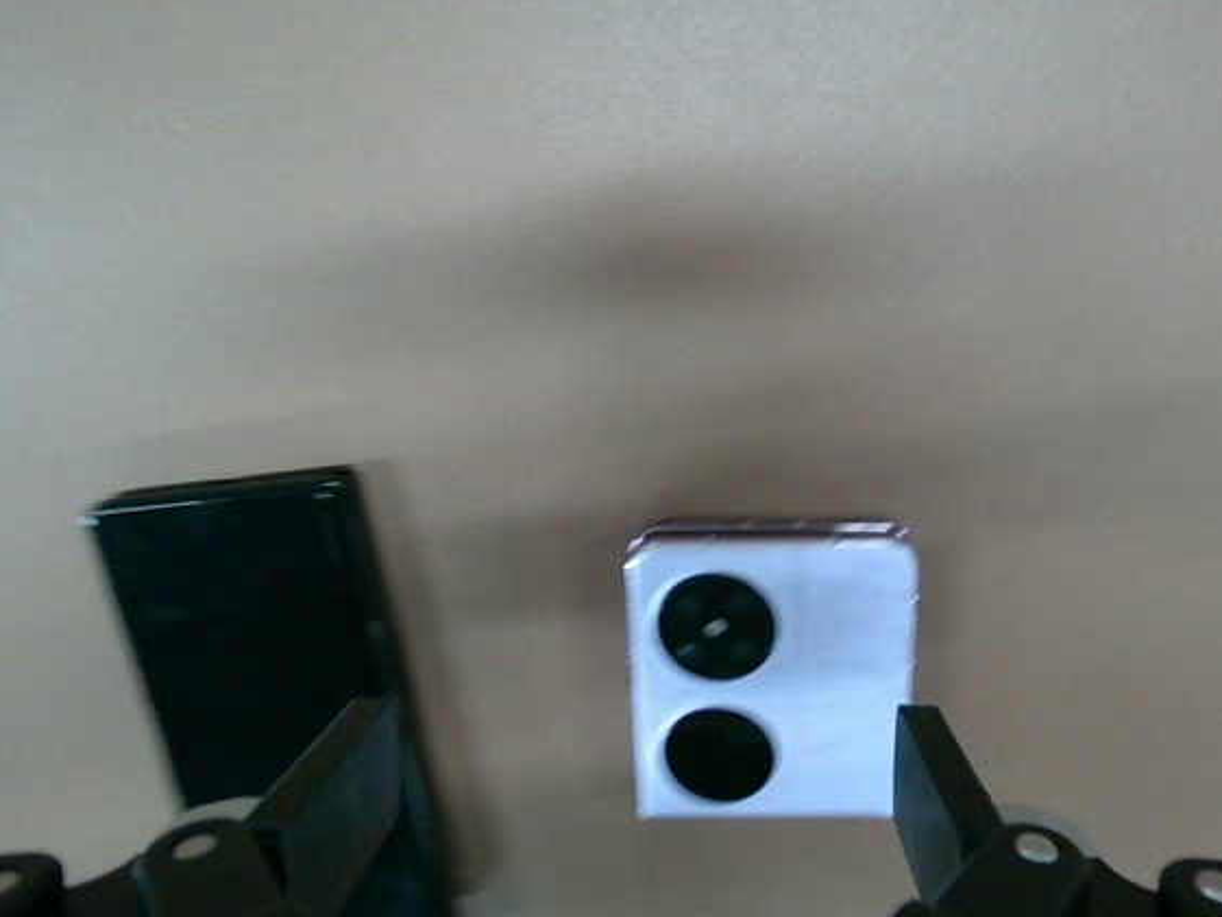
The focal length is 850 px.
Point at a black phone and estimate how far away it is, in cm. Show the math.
Position in the image: (247, 584)
Edges: (161, 733), (405, 674)
Size in the image = sqrt((405 - 161)^2 + (733 - 674)^2) = 251 px
Physical size: about 7.1 cm
Depth = focal length * physical size / size in the image = 850 * 7.1 / 251 = 24.0 cm
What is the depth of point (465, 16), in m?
0.194
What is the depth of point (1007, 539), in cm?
22.7
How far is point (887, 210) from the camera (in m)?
0.204
